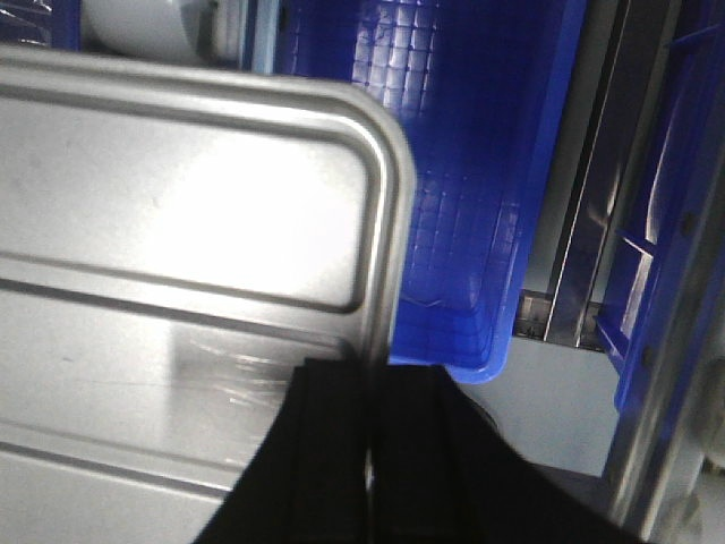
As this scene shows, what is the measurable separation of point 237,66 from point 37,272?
0.230 feet

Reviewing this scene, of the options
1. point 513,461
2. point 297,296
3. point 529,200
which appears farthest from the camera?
point 529,200

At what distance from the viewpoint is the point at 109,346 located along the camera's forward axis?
5.05 inches

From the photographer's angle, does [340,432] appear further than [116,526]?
No

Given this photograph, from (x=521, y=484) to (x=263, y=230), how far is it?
0.070 meters

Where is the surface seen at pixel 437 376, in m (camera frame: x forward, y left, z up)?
(0.108, -0.015, -0.024)

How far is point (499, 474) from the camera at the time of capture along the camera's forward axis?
77 mm

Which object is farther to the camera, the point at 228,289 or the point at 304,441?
the point at 228,289

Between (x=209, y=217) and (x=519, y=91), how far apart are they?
55.0 cm

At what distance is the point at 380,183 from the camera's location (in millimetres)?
114

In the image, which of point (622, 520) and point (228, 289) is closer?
point (228, 289)

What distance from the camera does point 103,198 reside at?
0.120 meters

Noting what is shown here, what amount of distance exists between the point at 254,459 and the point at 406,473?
0.074 feet

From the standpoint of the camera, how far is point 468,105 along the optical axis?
61.5 cm

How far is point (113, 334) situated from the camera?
0.127 metres

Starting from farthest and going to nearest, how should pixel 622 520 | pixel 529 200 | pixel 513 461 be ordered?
pixel 529 200
pixel 622 520
pixel 513 461

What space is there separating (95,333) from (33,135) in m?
0.045

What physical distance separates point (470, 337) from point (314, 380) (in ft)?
1.716

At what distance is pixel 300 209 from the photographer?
4.60 inches

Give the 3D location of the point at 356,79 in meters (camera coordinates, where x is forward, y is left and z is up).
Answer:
(0.610, 0.006, 0.188)

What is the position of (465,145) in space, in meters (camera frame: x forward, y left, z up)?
(0.627, -0.115, 0.119)

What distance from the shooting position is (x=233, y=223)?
0.118 m

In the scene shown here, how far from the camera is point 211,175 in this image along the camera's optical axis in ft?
0.383
